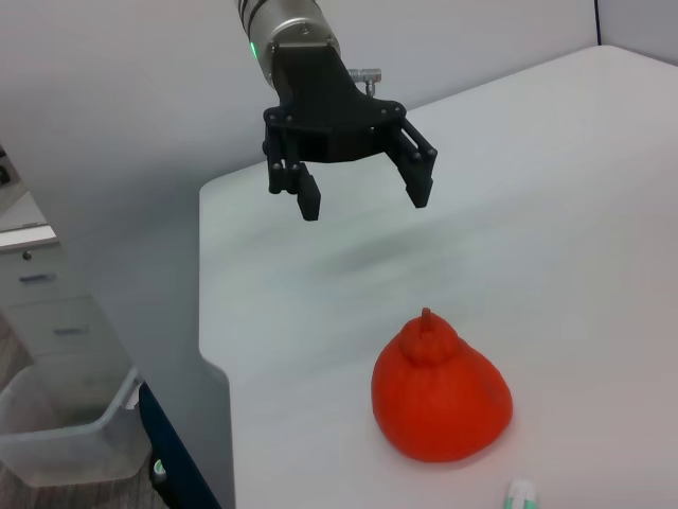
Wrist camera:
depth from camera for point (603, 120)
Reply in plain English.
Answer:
The range from the camera to point (603, 120) is 69.9 cm.
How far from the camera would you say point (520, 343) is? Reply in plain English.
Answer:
Measured from the camera, point (520, 343) is 44.2 cm away.
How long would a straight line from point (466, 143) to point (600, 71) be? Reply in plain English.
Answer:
distance from point (466, 143) to point (600, 71) is roughly 22.0 cm
